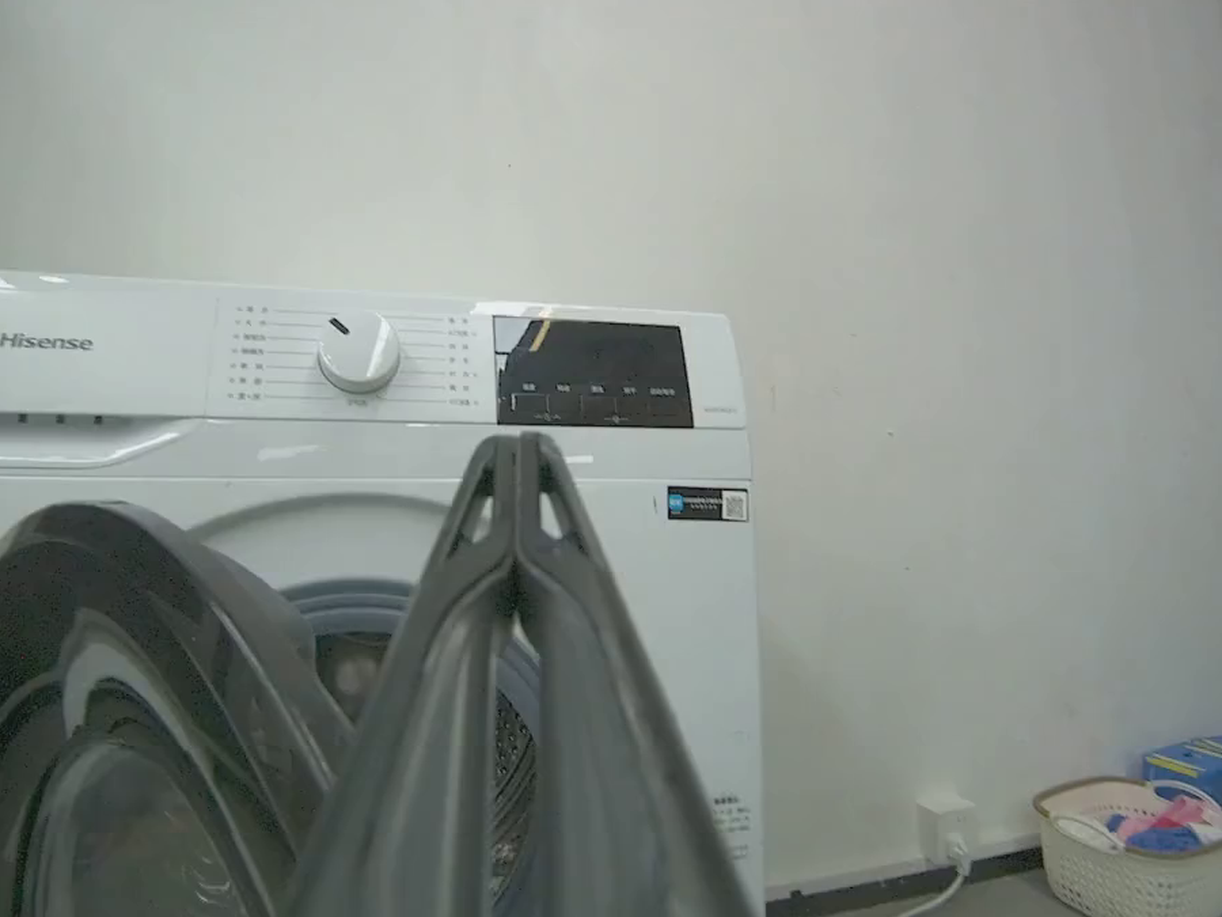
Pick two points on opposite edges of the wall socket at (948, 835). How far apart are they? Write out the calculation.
True size ≈ 11.4 cm
Edges: (948, 792), (948, 864)
Size in the image = 864 - 792 = 72 px
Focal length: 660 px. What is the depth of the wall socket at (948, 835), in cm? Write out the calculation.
Depth = focal length × true size / size in the image = 660 × 11.4 / 72 = 104.5 cm
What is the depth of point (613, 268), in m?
1.085
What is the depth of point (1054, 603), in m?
1.174
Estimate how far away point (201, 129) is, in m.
0.998
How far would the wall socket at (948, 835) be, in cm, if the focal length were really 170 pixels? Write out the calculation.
Depth = focal length × true size / size in the image = 170 × 11.4 / 72 = 26.9 cm
